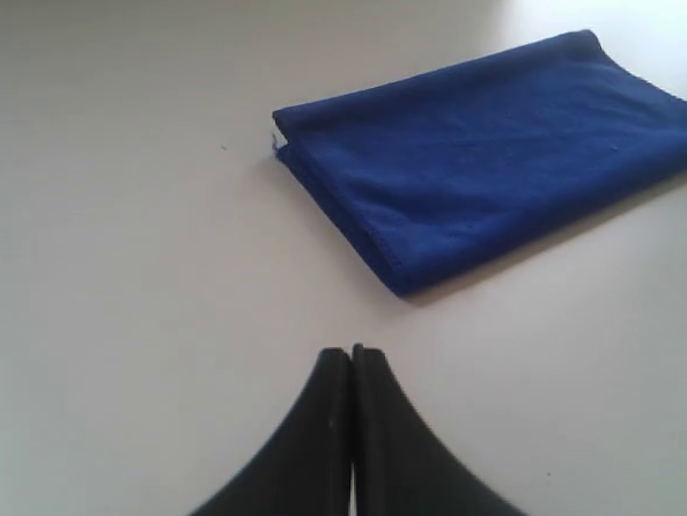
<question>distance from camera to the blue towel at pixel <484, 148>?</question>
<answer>0.364 metres.</answer>
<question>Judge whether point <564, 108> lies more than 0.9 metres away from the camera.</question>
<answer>No.</answer>
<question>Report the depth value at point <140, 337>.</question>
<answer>0.258 metres.</answer>
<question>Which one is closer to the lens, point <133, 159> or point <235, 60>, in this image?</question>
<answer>Point <133, 159>.</answer>
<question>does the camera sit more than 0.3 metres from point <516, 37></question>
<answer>Yes.</answer>
